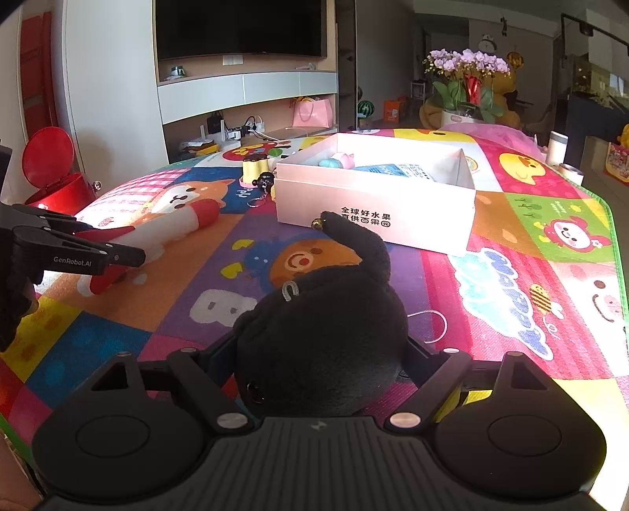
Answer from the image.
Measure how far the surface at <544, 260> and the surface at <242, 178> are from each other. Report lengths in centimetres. 45.3 centimetres
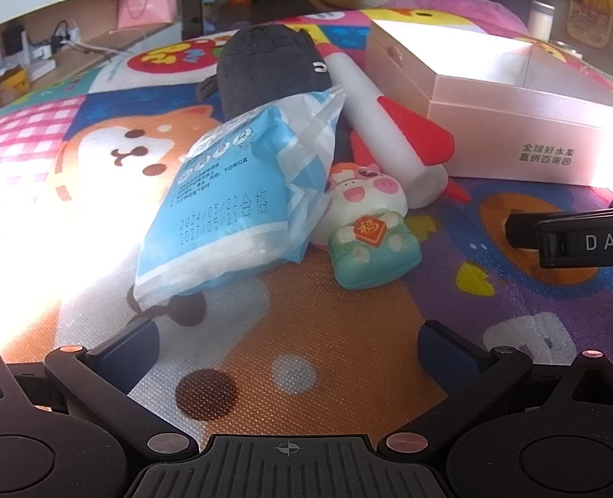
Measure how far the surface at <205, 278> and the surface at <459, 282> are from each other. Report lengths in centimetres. 11.6 centimetres
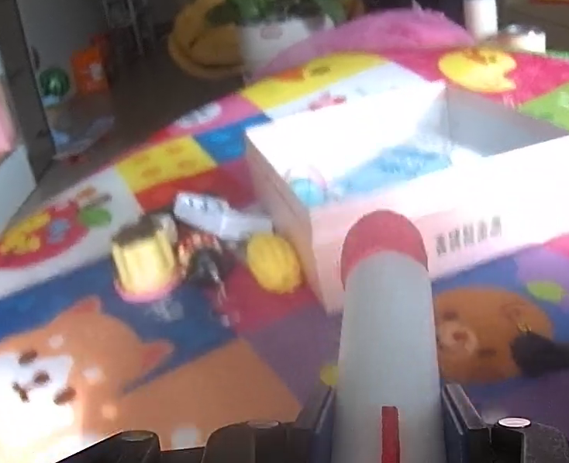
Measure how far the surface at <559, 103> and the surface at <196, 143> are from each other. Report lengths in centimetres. 43.8 centimetres
